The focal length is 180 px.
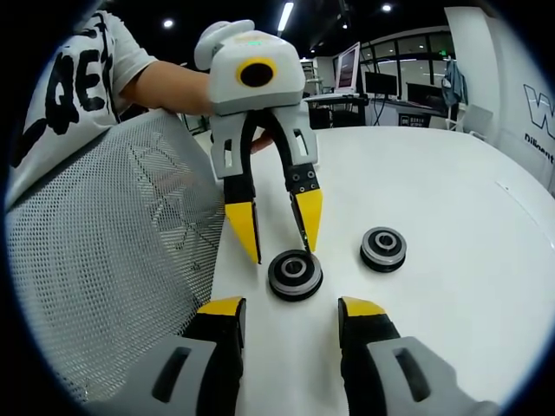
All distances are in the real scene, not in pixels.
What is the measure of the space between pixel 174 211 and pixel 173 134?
12.7cm

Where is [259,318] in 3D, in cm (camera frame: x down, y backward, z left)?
(8.2, -12.4, 2.0)

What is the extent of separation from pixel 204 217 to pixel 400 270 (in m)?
0.238

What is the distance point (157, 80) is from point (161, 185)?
0.189 metres

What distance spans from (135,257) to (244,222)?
115 millimetres

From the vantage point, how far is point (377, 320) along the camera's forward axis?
76 mm

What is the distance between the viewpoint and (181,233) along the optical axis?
0.613ft

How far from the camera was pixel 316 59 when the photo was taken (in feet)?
11.884

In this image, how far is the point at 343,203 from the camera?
22.6 centimetres

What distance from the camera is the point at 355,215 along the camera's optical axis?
20.4 centimetres

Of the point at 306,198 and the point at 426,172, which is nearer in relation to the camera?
the point at 306,198

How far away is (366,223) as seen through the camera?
0.190 metres

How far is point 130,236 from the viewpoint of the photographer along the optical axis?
128 millimetres

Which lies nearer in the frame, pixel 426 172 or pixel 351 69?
pixel 426 172

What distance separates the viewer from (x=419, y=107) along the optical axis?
4.692 feet

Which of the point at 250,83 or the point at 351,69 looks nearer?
the point at 250,83

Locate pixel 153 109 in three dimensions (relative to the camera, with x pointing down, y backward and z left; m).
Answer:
(-0.158, -0.192, 0.204)

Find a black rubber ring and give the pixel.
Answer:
(273, 276)
